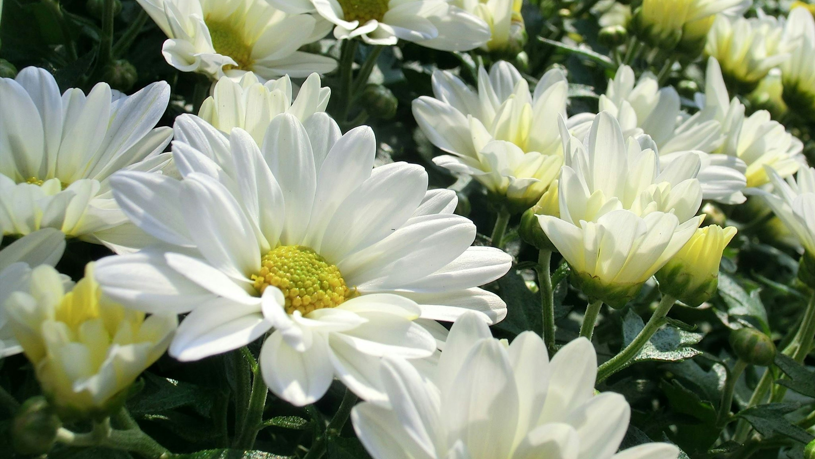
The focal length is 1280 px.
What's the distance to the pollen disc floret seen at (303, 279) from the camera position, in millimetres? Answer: 204 millimetres
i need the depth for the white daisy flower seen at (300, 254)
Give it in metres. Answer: 0.209 metres
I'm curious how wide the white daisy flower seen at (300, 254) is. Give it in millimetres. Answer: 62 millimetres
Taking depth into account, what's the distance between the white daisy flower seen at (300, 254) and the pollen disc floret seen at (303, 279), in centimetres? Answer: 0.6 centimetres
